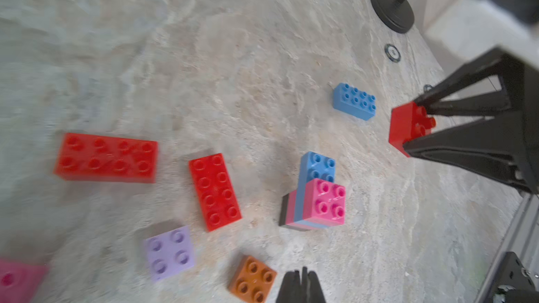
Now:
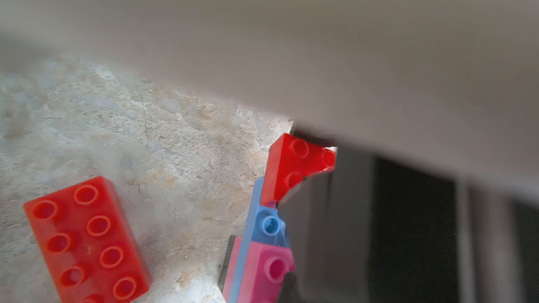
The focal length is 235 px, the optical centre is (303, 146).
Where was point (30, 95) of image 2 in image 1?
[184, 109]
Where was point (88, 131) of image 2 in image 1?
[209, 131]
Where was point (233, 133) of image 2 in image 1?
[283, 141]
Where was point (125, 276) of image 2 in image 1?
[232, 206]
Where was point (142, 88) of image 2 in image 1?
[236, 110]
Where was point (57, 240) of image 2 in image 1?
[204, 181]
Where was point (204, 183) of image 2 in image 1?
[266, 168]
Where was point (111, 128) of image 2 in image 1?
[220, 130]
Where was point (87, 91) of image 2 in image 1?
[210, 109]
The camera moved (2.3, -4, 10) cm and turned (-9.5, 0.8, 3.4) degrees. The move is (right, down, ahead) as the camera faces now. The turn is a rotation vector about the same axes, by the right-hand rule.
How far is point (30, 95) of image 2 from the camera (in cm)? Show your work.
Same point in image 1: (184, 109)
Lens distortion: small
Corrected for the turn = (184, 109) rotated by (9.5, -0.8, -3.4) degrees = (172, 75)
Parallax in x = 172 - 30 = 142 px
Pixels from centre = 172 - 303 = -131 px
Depth = (focal length * move right - pixels from centre * move ahead) / parallax = (235 * 2.3 - (-131) * 10) / 142 = (540.5 - (-1310)) / 142 = 1850.5 / 142 = 13.0 cm
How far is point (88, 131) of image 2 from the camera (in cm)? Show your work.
Same point in image 1: (209, 131)
Lens distortion: small
Corrected for the turn = (209, 131) rotated by (9.5, -0.8, -3.4) degrees = (201, 97)
Parallax in x = 201 - 88 = 113 px
Pixels from centre = 201 - 303 = -102 px
Depth = (focal length * move right - pixels from centre * move ahead) / parallax = (235 * 2.3 - (-102) * 10) / 113 = (540.5 - (-1020)) / 113 = 1560.5 / 113 = 13.8 cm
